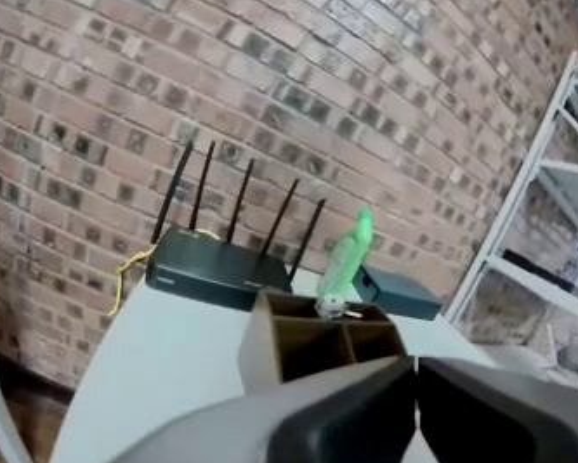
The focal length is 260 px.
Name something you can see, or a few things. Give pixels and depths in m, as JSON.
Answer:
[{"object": "container", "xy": [289, 345], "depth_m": 0.306}]

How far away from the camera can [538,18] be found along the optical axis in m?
0.495

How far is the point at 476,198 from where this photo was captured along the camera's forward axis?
2.365 ft

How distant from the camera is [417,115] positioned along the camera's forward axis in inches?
24.57

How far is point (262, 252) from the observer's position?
62.7 centimetres

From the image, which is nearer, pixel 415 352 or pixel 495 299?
pixel 415 352

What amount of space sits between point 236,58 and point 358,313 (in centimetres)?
58.8

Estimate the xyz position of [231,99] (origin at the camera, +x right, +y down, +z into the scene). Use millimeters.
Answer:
(-143, -290, 588)

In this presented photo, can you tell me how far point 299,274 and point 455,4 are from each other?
2.984 ft

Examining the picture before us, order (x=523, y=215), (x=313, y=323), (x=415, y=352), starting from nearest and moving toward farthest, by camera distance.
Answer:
(x=313, y=323) < (x=415, y=352) < (x=523, y=215)

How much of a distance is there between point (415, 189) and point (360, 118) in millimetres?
266

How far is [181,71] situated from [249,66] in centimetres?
14.9

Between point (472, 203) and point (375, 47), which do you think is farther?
point (472, 203)

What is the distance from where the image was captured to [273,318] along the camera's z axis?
0.282 metres

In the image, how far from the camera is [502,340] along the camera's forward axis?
1000mm

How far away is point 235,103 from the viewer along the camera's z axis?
59.1cm

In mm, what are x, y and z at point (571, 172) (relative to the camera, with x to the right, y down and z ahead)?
(904, -212, 509)

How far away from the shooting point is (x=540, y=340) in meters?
1.042
